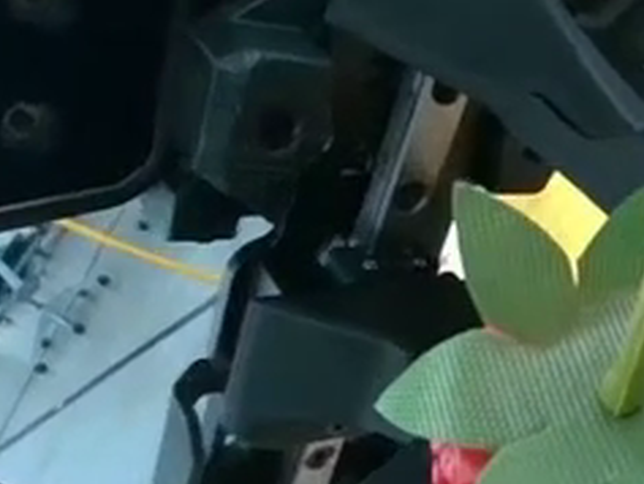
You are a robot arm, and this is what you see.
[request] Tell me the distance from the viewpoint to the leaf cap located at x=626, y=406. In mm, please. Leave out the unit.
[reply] 69
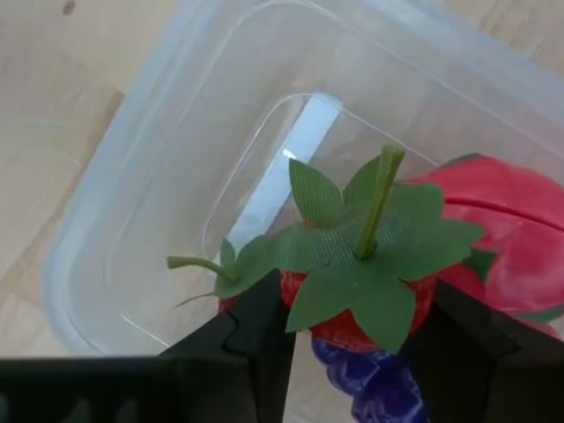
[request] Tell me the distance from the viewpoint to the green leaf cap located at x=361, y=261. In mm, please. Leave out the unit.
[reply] 74
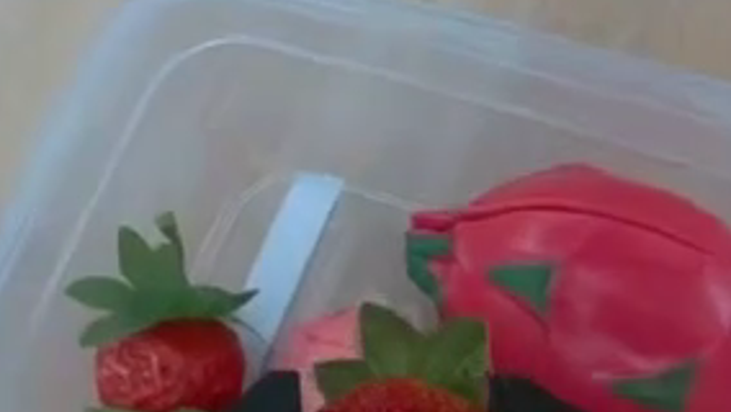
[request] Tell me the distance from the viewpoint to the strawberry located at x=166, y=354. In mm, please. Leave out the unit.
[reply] 161
